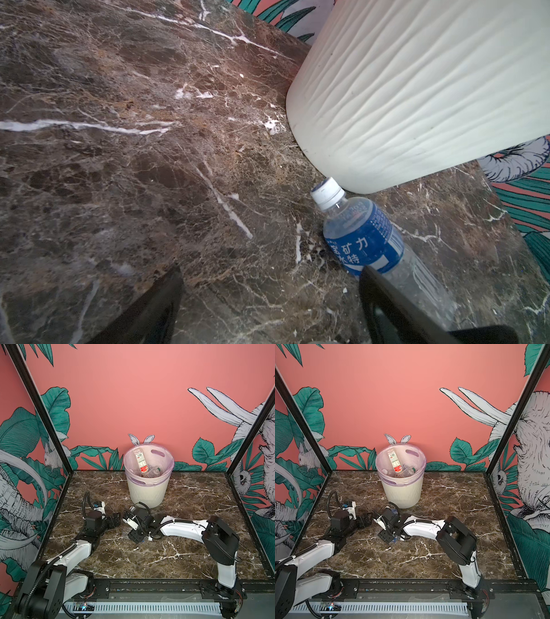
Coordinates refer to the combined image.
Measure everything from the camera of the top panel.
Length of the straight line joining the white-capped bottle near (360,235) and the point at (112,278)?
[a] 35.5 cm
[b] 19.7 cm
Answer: b
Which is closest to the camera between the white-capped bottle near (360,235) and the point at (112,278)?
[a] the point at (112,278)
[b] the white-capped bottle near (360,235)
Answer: a
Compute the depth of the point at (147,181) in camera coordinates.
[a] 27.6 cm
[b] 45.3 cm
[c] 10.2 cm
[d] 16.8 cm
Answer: d
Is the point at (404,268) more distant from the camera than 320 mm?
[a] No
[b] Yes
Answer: a
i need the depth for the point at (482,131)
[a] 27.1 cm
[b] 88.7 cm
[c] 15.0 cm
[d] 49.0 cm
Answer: c
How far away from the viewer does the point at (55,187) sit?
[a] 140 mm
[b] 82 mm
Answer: a
